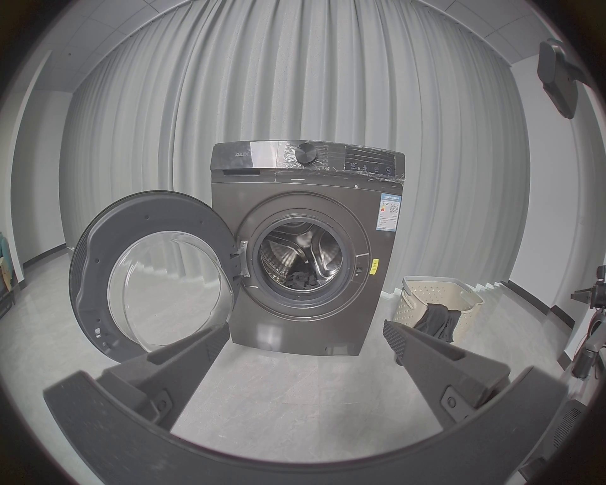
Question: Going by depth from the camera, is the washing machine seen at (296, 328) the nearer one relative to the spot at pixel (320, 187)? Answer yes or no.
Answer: No.

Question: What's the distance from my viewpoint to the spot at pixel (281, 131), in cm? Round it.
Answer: Around 85 cm.

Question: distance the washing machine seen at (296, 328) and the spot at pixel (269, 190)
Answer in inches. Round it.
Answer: Around 21 in.

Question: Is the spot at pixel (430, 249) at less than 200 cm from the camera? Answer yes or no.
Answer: Yes.

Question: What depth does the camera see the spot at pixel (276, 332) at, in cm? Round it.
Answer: Around 62 cm.

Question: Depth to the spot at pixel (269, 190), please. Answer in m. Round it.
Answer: Around 0.46 m.

